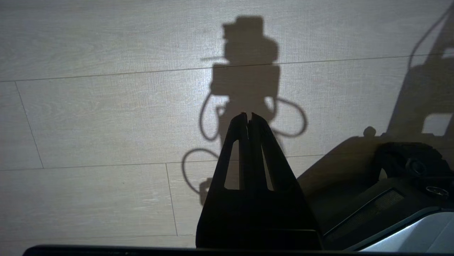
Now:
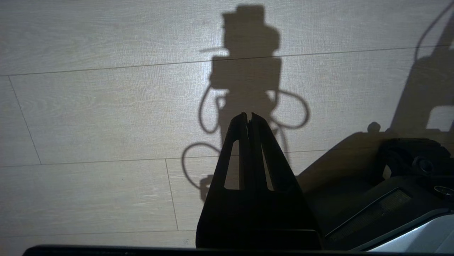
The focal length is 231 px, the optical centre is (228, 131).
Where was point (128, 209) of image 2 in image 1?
[128, 214]
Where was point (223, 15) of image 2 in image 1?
[223, 25]
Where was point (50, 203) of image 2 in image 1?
[50, 207]
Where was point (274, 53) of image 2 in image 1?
[272, 61]
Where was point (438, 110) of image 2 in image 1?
[432, 116]
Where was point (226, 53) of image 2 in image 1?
[226, 61]
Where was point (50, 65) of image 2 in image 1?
[55, 71]
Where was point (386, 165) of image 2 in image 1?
[382, 169]
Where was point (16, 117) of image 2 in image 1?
[20, 121]
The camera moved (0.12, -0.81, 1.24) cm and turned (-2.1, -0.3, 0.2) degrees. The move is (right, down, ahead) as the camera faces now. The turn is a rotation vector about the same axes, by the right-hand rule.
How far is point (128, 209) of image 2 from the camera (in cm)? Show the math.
In image 1: (128, 214)
Lens distortion: small
With the camera's turn undone = (128, 214) rotated by (2.1, 0.3, -0.2) degrees = (131, 205)
Parallax in y = 205 - 209 = -4 px, too small to triangulate
Depth ~ 55.4 cm
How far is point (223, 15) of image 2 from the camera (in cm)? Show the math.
In image 1: (223, 25)
Lens distortion: small
With the camera's turn undone = (223, 25) rotated by (2.1, 0.3, -0.2) degrees = (224, 15)
Parallax in x = 224 - 223 = 1 px, too small to triangulate
Depth ~ 40.9 cm
